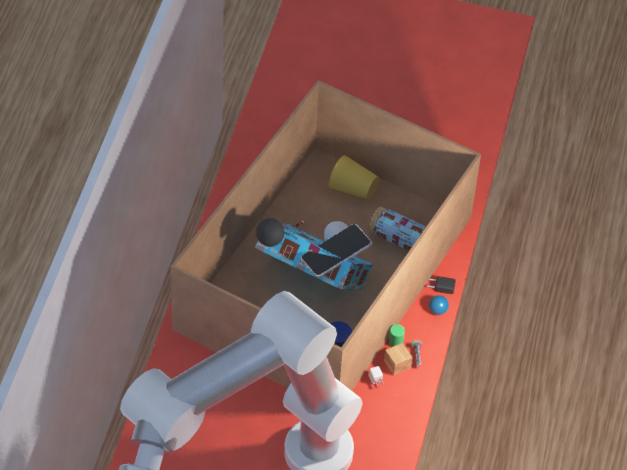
- the block located at (x=398, y=358) range from camera: 438cm
- the cylinder located at (x=396, y=335) range from camera: 441cm
- the charger located at (x=444, y=285) range from camera: 453cm
- the ball located at (x=269, y=232) range from camera: 438cm
- the point at (x=318, y=469) range from camera: 422cm
- the point at (x=173, y=250) range from camera: 540cm
- the block located at (x=398, y=358) ↔ the point at (x=489, y=106) distance: 78cm
- 3D dist the charger located at (x=444, y=285) to the ball located at (x=269, y=232): 41cm
